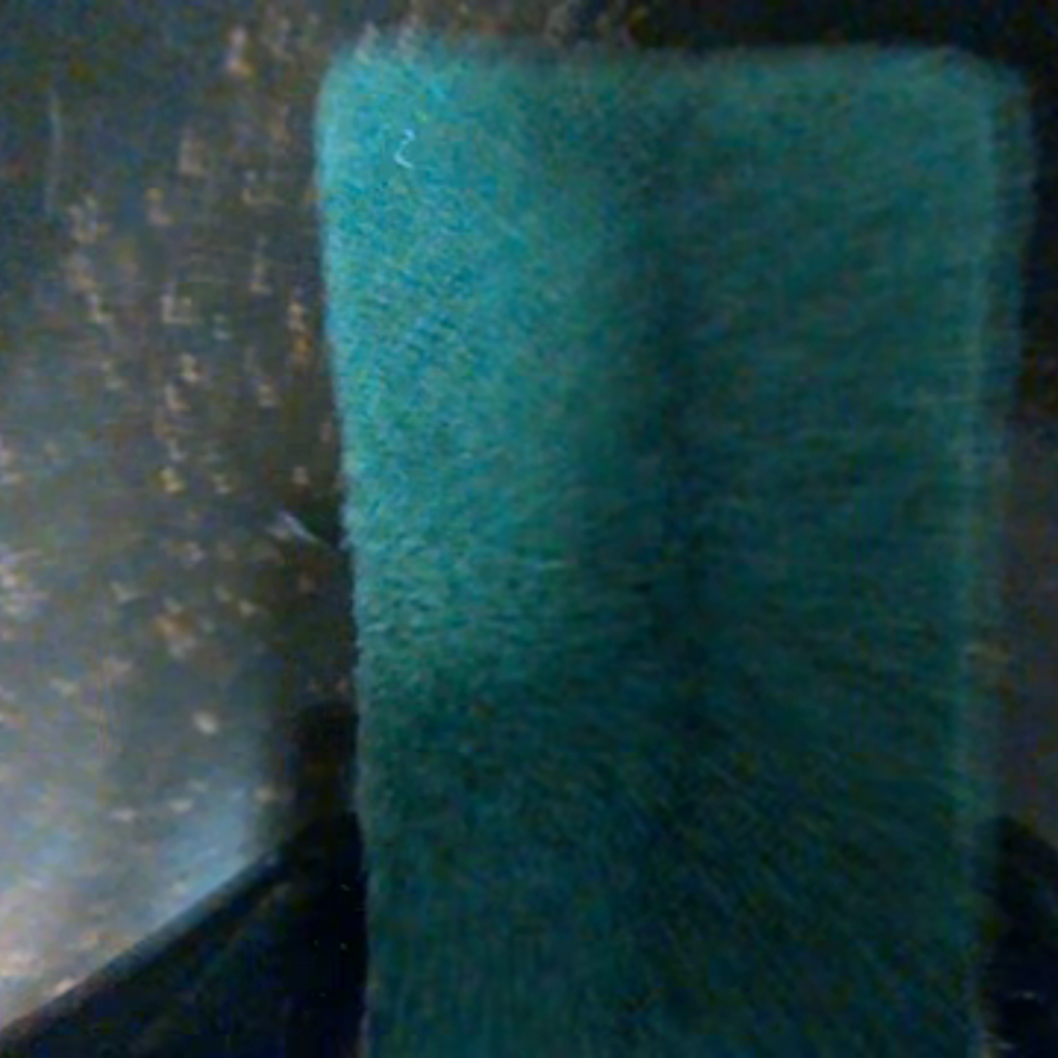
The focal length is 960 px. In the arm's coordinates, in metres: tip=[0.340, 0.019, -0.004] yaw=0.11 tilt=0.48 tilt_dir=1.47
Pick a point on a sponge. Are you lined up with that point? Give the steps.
Sponge: pixel (671, 251)
Spot straight below the gripper: (659, 869)
Error right in the image ≈ -0.001 m
Error up in the image ≈ 0.056 m
Image right, in the arm's axes = (cos(yaw), sin(yaw)) = (cos(0.11), sin(0.11)) = (0.994, 0.110)
Image up, in the arm's axes = (-sin(yaw), cos(yaw)) = (-0.110, 0.994)
Move = error right · image right + error up · image up = -0.001 · (0.994, 0.110) + 0.056 · (-0.110, 0.994) = (-0.007, 0.056) m
Target = tip + move = (0.340, 0.019) + (-0.007, 0.056) = (0.333, 0.075) m
Length of the move = √((-0.007)² + 0.056²) = 0.056 m
Lined up (within 0.02 m)? 0.056 ≥ 0.02, so no
